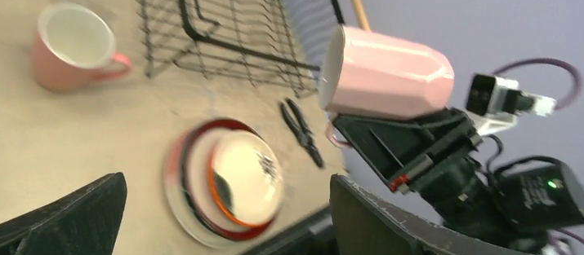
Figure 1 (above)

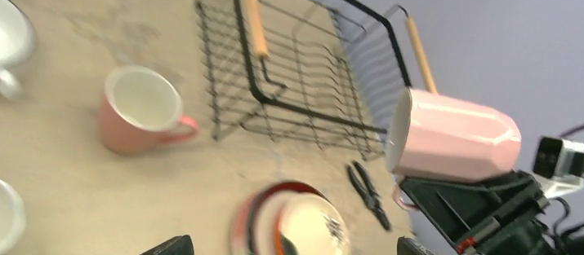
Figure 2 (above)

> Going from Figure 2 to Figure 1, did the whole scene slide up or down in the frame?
up
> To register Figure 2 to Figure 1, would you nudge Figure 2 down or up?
up
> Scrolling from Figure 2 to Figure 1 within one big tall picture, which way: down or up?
down
